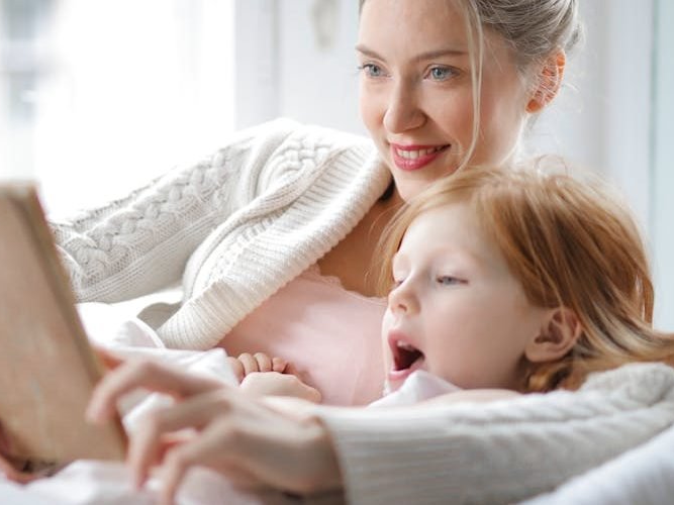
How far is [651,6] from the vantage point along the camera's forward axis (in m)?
2.43

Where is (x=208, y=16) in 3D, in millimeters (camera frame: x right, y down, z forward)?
(-288, -530, 2722)

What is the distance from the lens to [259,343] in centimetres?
160

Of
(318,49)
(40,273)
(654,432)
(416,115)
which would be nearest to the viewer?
(40,273)

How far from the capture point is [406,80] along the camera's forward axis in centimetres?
154

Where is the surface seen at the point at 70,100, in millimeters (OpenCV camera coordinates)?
(-588, -336, 2655)

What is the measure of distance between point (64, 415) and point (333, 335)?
666 millimetres

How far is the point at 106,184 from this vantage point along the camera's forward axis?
2.70 metres

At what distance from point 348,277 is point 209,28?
1.24 meters

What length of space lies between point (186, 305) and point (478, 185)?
1.61ft

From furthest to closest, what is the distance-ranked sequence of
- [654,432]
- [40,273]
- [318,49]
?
[318,49] > [654,432] > [40,273]

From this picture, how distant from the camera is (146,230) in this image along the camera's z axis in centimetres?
172

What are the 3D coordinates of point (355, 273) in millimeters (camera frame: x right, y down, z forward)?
(24, 28, 1652)

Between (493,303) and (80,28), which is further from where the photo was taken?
(80,28)

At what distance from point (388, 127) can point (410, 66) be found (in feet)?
0.27

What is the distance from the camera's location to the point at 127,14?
266 cm

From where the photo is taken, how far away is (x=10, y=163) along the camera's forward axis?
2622 millimetres

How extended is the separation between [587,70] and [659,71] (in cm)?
14

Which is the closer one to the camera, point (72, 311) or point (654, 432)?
point (72, 311)

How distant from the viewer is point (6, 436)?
998 mm

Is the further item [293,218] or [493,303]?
[293,218]

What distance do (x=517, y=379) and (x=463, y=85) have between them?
1.51 ft

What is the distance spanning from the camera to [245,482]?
36.5 inches
